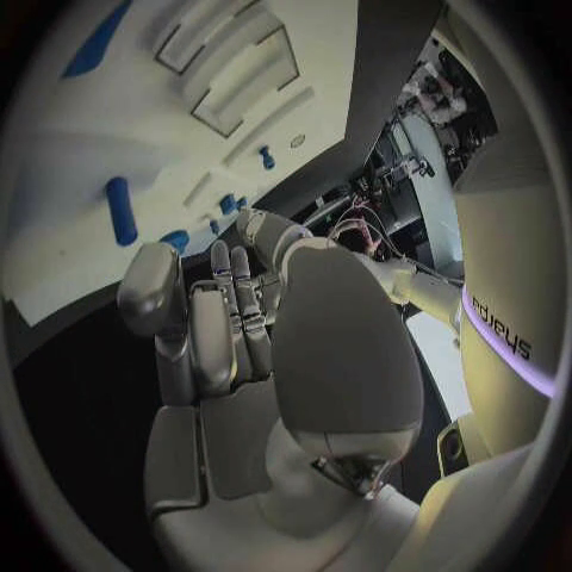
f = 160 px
foreground pick, the spot at x=225, y=175 vs the spot at x=415, y=210 ... The spot at x=225, y=175.
the spot at x=373, y=196 depth beyond the spot at x=286, y=186 ... 20.6 cm.
depth of the spot at x=342, y=130 ... 21.1 cm.
the spot at x=397, y=285 camera range ... 45.4 cm.
depth at the spot at x=192, y=241 ... 29.3 cm.
